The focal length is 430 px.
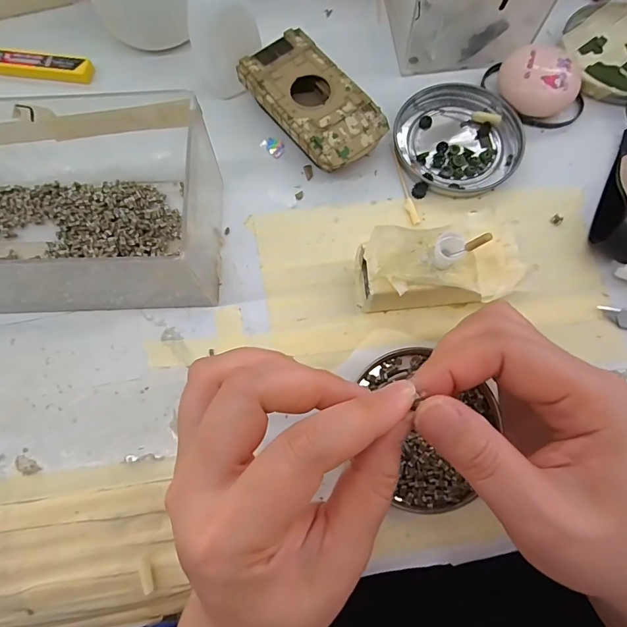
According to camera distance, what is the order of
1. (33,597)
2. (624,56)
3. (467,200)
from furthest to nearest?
(624,56), (467,200), (33,597)

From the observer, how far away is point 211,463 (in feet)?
0.450

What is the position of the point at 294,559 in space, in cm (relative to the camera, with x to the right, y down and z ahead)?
(-0.6, 8.2, 14.2)

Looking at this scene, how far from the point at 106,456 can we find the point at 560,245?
283 millimetres

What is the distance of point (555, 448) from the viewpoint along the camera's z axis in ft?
0.505

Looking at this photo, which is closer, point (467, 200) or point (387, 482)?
point (387, 482)

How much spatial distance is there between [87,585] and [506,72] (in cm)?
37.2

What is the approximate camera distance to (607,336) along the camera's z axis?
0.238 metres

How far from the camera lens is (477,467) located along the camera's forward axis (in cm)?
14.3

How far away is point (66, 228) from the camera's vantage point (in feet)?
0.842

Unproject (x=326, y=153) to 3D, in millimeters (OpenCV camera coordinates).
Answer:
(8, -94, 251)

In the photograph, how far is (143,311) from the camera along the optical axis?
0.815 feet

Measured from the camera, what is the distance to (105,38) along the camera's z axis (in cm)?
30.8

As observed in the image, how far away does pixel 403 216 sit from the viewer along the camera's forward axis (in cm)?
26.0

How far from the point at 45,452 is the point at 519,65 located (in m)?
0.358

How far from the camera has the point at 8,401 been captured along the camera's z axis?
23.5 centimetres

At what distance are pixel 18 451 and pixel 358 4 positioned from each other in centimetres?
36.6

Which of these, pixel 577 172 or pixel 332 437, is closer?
pixel 332 437

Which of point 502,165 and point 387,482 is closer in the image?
point 387,482

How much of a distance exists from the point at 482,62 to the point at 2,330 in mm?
350

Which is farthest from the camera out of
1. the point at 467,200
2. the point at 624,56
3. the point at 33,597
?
the point at 624,56

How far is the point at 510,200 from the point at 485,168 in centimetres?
2.6

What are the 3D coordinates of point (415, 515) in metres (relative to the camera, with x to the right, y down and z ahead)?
(0.050, 0.099, 0.210)
